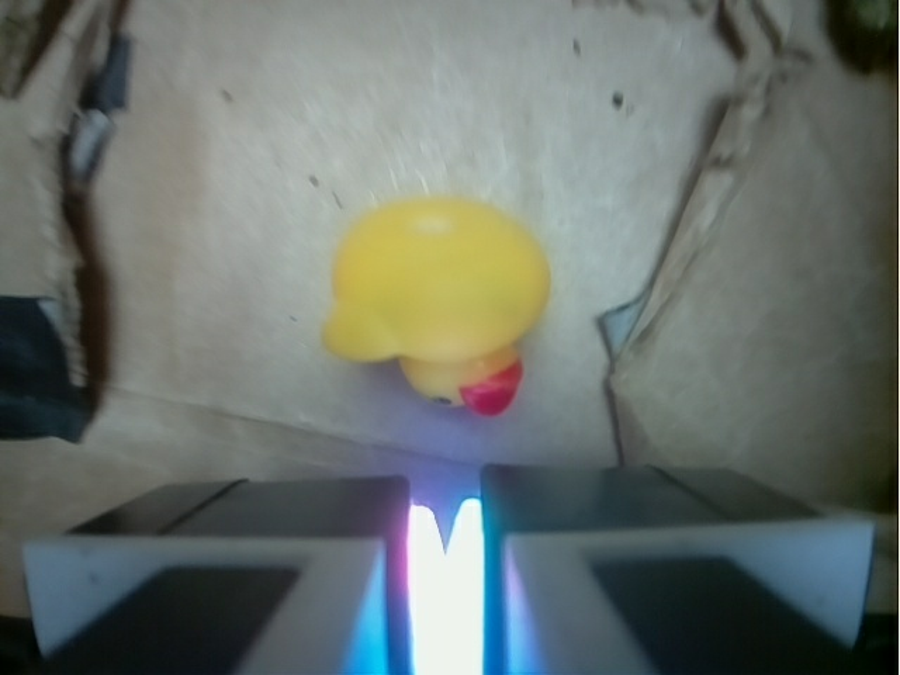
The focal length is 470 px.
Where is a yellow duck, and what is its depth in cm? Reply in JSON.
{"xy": [442, 280], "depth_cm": 6.2}
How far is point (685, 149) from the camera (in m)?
0.078
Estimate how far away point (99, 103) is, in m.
0.078
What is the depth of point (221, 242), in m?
0.082
